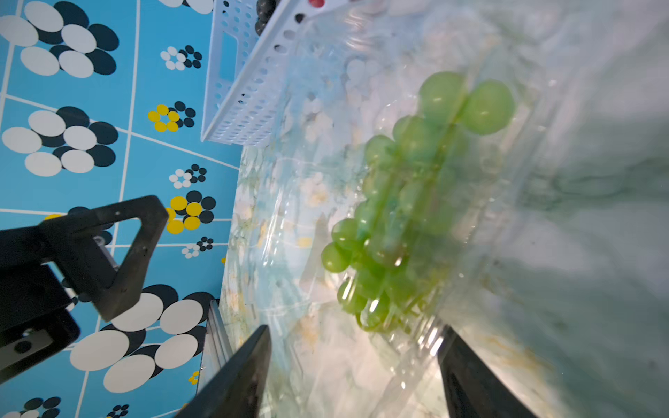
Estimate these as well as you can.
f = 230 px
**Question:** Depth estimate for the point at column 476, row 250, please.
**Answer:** ~11.5 centimeters

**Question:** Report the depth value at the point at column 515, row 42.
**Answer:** ~11.1 centimeters

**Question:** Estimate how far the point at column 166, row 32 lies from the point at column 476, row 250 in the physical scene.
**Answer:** ~57.5 centimeters

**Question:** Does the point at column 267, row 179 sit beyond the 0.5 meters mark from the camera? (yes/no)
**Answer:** no

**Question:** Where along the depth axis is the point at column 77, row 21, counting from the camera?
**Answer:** ~35.4 centimeters

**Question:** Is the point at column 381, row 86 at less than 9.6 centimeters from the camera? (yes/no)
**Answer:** no

